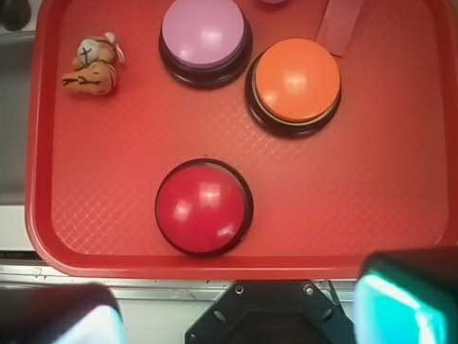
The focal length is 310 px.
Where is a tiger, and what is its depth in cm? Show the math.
Position in the image: (93, 77)
Opposite edges: (77, 54), (116, 75)
Size in the image = sqrt((116 - 77)^2 + (75 - 54)^2) = 44 px
Actual size ≈ 4.1 cm
Depth = focal length * actual size / size in the image = 310 * 4.1 / 44 = 28.9 cm
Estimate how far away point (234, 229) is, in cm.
25.1
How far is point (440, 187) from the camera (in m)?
0.294
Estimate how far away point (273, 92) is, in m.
0.260
